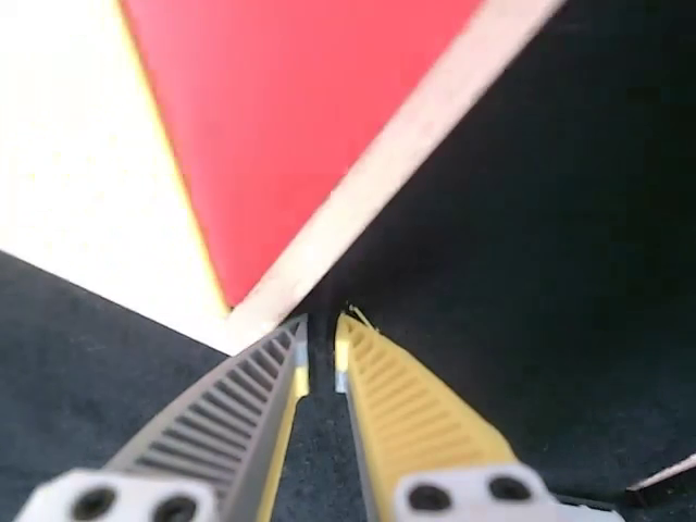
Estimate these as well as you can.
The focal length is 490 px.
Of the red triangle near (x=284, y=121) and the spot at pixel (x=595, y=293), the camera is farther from the spot at pixel (x=595, y=293).
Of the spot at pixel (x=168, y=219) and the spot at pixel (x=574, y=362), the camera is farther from the spot at pixel (x=574, y=362).
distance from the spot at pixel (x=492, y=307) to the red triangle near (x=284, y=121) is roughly 67 mm
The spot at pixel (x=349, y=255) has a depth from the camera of 112 mm.
